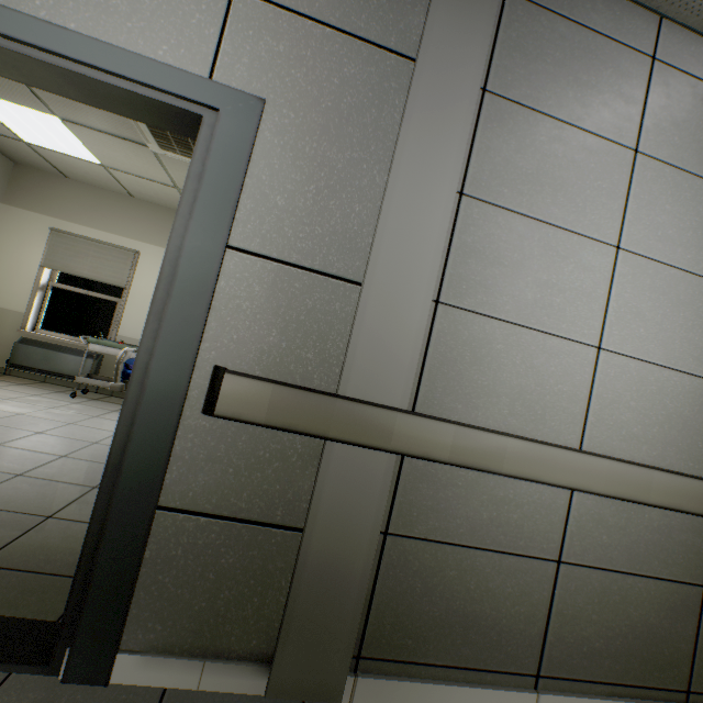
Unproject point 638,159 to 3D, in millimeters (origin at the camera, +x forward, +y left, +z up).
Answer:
(1689, -1381, 921)

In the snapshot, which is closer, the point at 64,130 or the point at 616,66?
the point at 616,66

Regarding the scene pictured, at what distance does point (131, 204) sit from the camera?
5.91 m

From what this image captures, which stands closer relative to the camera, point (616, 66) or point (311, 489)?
point (311, 489)

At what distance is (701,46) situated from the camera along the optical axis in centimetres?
178

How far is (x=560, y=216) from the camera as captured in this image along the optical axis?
1606 millimetres

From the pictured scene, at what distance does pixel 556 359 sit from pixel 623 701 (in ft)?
5.10

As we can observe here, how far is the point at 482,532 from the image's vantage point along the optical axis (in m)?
1.50

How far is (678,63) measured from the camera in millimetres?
1747

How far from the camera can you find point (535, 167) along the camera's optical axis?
5.22 ft

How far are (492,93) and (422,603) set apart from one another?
2.21 meters

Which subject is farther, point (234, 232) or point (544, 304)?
point (544, 304)

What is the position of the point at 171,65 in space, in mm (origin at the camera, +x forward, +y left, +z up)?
(1334, 682, 1086)

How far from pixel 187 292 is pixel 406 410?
3.11ft

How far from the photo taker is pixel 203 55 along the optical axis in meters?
1.36

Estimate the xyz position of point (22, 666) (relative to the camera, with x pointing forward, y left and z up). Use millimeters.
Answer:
(1188, 1111, -1063)

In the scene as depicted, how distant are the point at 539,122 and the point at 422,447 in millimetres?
1551

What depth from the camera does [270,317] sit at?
1.37 m

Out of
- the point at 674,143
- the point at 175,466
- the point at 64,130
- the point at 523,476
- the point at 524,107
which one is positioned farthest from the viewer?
the point at 64,130

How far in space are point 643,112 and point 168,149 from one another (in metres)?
4.28

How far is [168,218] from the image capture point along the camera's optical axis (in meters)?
6.01

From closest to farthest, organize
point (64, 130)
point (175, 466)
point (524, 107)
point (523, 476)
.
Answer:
point (175, 466), point (523, 476), point (524, 107), point (64, 130)

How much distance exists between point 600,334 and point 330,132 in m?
1.50
